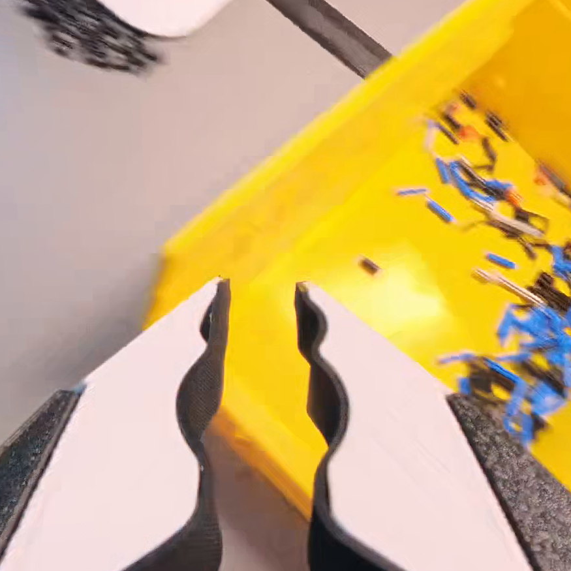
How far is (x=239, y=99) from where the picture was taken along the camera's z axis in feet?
1.110

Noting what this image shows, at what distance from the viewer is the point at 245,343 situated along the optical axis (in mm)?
280

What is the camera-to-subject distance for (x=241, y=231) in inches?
8.60

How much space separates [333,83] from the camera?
36.1cm

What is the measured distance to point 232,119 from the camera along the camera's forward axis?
1.090ft

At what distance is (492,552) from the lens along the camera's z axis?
6.6 cm

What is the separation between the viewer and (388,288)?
0.313 m

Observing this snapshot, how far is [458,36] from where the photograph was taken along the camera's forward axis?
0.262 meters

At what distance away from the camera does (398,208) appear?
0.334 metres
